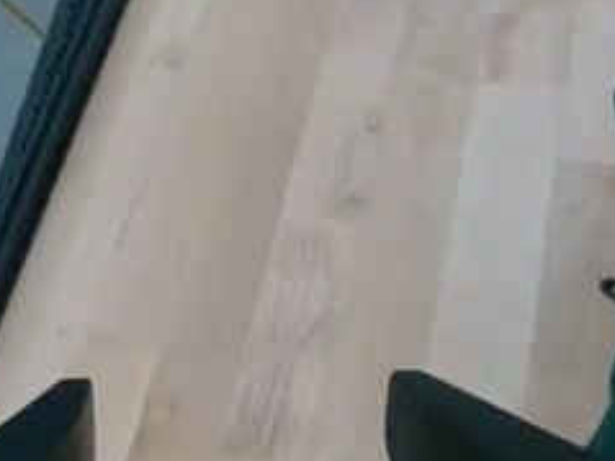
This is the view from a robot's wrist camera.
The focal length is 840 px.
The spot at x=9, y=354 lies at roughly 48 cm from the camera.
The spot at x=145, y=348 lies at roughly 46 cm from the camera.
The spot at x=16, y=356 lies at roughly 48 cm from the camera.
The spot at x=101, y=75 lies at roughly 58 cm from the camera.
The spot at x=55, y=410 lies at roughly 9 cm from the camera.
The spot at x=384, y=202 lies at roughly 48 cm from the camera.
